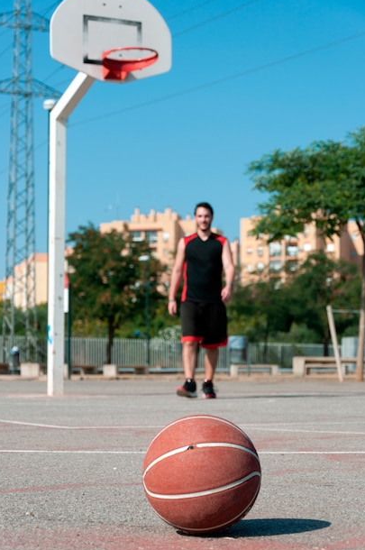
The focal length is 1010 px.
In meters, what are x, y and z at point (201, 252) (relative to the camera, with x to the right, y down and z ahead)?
(0.23, -0.26, 12.16)

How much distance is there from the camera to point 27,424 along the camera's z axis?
878cm

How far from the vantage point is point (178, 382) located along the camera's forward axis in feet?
98.6

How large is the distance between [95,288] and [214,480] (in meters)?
53.2

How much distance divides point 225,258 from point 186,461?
27.4 feet

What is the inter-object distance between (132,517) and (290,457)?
2348mm

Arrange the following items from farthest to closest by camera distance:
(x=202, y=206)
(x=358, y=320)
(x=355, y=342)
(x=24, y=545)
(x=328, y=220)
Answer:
(x=358, y=320) > (x=355, y=342) > (x=328, y=220) > (x=202, y=206) > (x=24, y=545)

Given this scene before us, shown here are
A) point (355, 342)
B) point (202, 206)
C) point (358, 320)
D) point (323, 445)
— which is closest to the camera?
point (323, 445)

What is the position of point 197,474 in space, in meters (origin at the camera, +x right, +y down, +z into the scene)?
(0.06, 0.75, 3.82)

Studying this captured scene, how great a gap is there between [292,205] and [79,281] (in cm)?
3110

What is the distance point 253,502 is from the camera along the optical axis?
3.89m

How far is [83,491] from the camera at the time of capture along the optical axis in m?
4.91

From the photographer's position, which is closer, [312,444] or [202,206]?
[312,444]

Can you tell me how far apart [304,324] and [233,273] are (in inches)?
2412

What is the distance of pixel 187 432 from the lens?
13.2 ft

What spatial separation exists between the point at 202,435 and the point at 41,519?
767 millimetres

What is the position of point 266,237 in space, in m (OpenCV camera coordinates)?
(2.41, -1.07, 29.11)

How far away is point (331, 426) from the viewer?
884cm

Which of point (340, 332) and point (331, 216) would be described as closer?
point (331, 216)

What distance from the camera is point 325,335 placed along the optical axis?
65.6m

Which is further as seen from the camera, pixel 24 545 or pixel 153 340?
pixel 153 340

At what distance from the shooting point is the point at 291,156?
2817 centimetres

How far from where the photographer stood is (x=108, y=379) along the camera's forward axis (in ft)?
115
